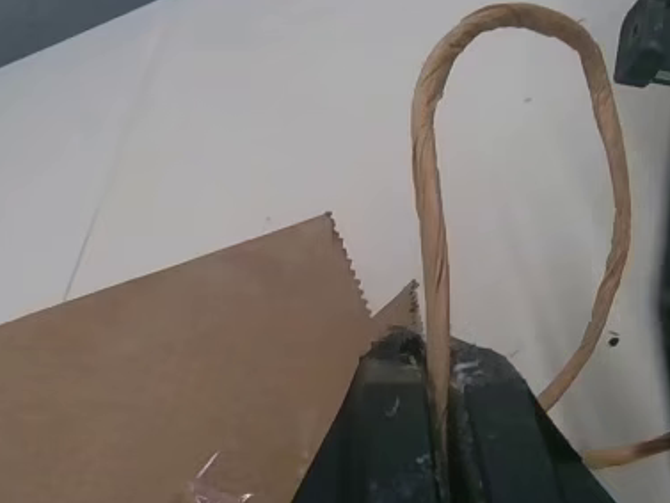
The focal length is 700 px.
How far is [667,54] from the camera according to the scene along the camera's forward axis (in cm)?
12.9

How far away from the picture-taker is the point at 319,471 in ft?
0.224

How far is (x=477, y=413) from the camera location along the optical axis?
7.0 cm

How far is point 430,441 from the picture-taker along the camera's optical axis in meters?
0.068

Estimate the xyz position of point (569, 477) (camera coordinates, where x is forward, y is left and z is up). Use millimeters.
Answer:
(65, -22, -22)

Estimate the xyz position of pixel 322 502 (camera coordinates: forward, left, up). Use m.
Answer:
(0.065, 0.001, -0.024)

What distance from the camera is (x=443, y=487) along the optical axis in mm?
65

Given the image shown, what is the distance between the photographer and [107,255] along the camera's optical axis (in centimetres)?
33.8

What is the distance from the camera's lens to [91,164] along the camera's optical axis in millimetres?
415

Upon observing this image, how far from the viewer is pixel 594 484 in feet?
0.213

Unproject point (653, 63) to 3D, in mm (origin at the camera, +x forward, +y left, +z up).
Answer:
(131, -60, 35)

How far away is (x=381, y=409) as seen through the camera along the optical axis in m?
0.072
